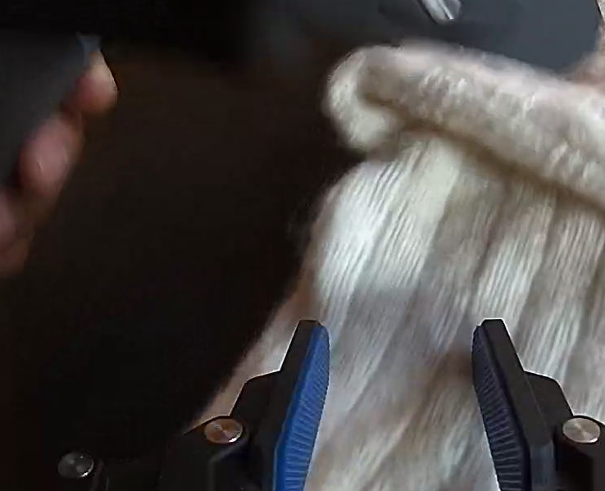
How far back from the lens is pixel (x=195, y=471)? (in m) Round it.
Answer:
0.07 m
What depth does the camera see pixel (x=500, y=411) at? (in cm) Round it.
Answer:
9 cm
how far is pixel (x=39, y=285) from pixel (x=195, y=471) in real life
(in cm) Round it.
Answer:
19 cm
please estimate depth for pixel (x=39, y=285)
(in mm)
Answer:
229 mm
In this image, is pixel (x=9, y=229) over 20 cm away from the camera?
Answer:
No
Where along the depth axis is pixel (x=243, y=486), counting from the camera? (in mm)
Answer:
76 mm
